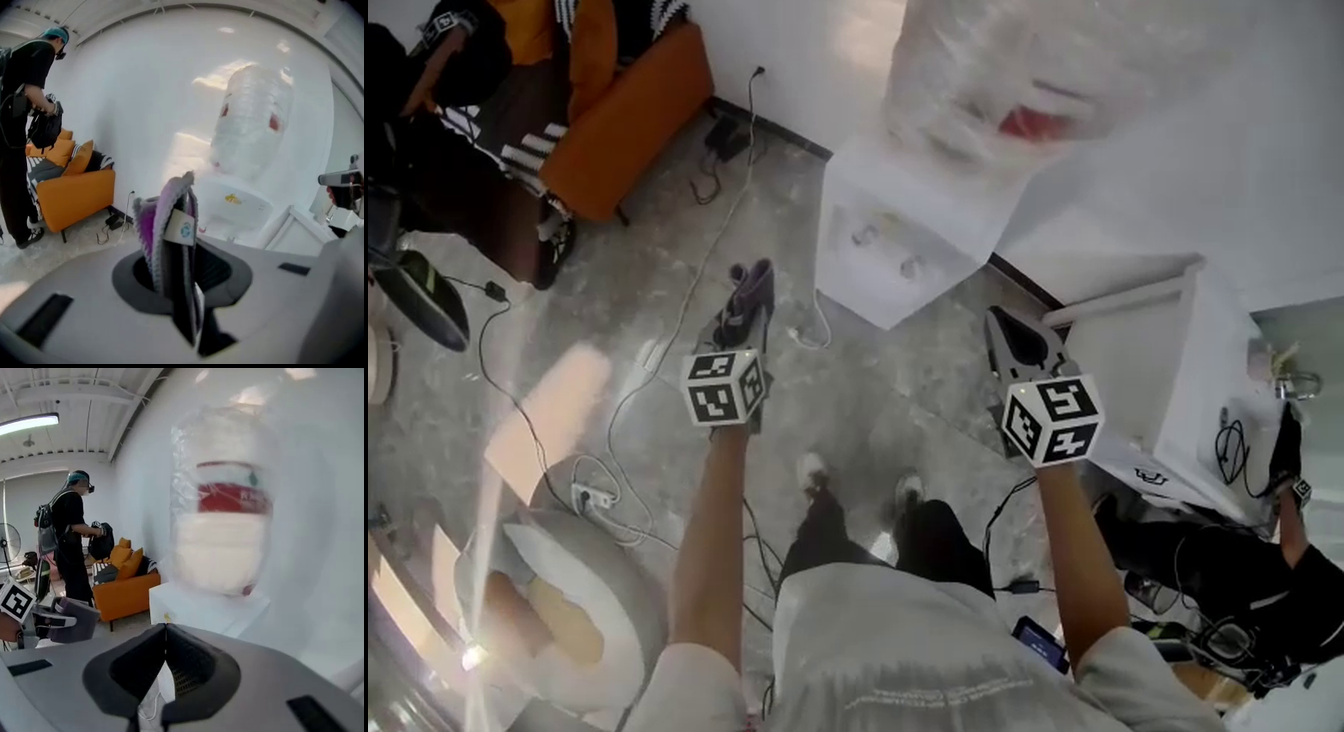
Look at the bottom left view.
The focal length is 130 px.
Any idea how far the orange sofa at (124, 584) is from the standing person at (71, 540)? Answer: roughly 60.7 cm
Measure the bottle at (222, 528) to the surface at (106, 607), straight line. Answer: 124.1 cm
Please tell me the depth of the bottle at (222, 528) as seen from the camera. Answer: Close to 24.2 cm.
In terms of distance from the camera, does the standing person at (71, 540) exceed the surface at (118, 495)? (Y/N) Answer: N
